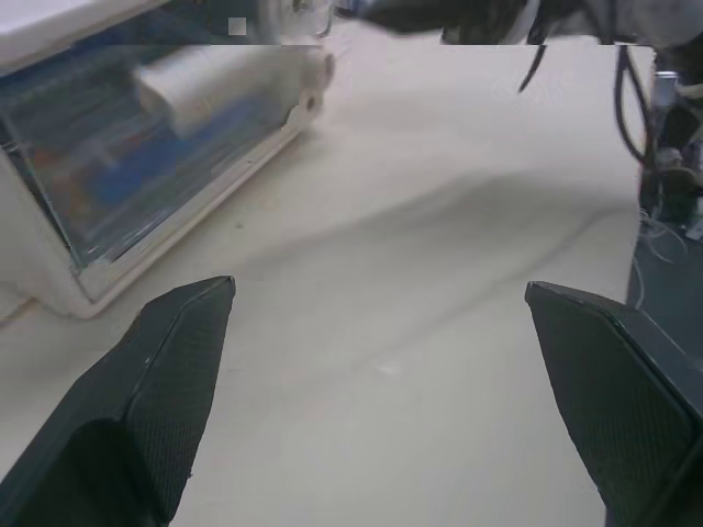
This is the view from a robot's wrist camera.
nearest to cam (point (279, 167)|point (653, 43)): Point (653, 43).
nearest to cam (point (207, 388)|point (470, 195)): Point (207, 388).
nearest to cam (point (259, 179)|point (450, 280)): Point (450, 280).
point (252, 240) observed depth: 34cm.
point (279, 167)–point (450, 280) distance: 20cm.
